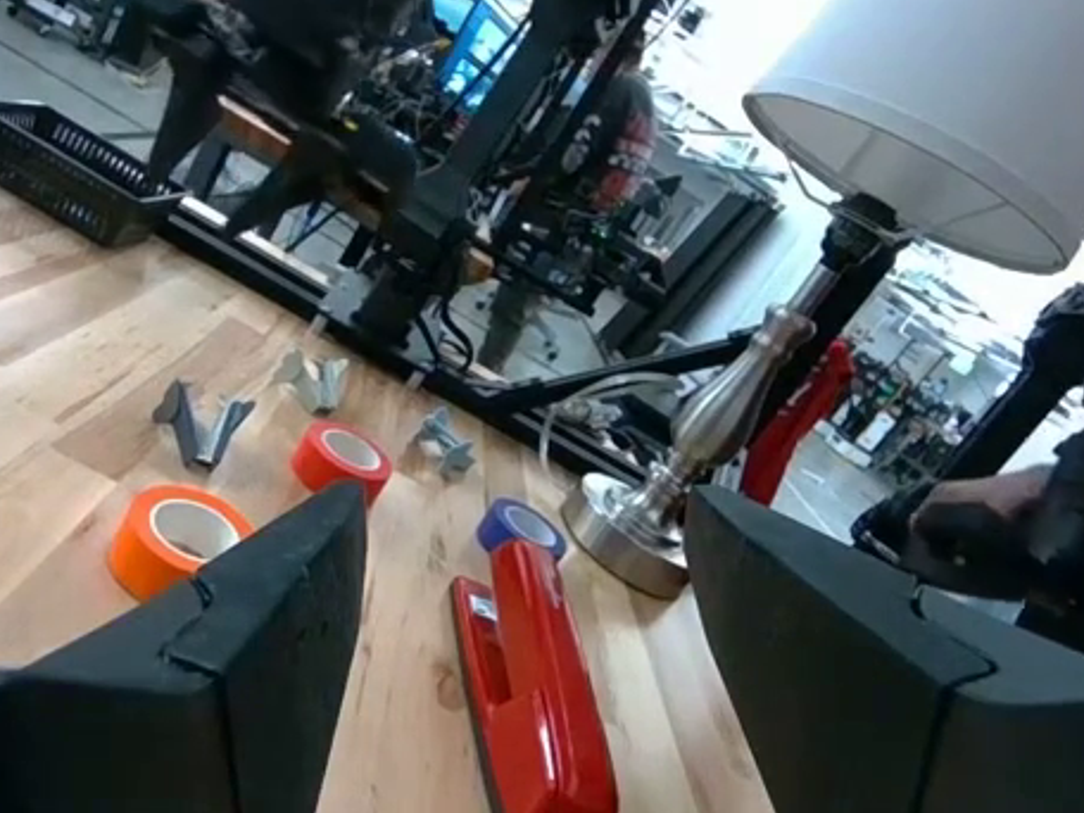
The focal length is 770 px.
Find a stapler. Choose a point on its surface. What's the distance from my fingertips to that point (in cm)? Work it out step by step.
Where the fingertips would meet: at (531, 531), depth ≈ 11.0 cm
Stapler: at (531, 673), depth ≈ 37.6 cm
Forward = object depth - fingertip depth = 37.6 - 11.0 = 26.6 cm
Right of the fingertips ≈ 2.5 cm
Down from the fingertips ≈ 11.6 cm
Total distance = √(forward² + right² + down²) = √(26.6² + 2.5² + 11.6²) = 29.1 cm
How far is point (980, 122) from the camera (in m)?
0.437
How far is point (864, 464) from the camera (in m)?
4.232
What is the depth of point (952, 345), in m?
4.133
